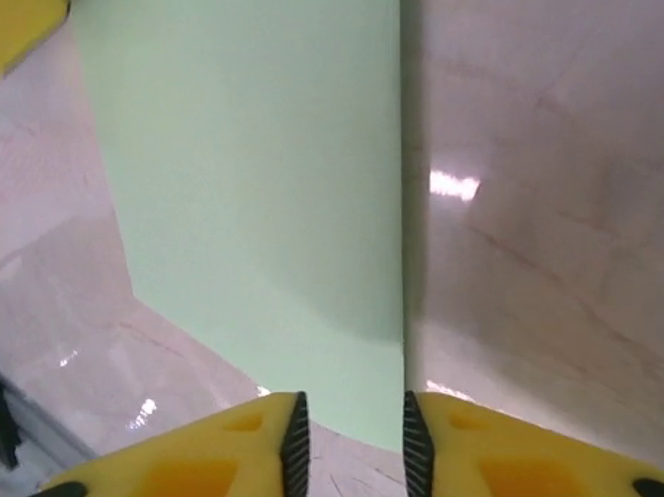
Left or right of the claw is the green paper near (x=234, y=12)?
a) right b) left
Answer: b
How far forward along the tool axis does the green paper near (x=234, y=12) sit relative to the gripper's fingertips?
a) 4.2 cm b) 2.1 cm
Answer: a
Is the green paper near (x=234, y=12) higher or lower than the gripper's aim point in the wrist camera, and by what distance?
a) down 5.8 cm b) up 5.8 cm
Answer: b
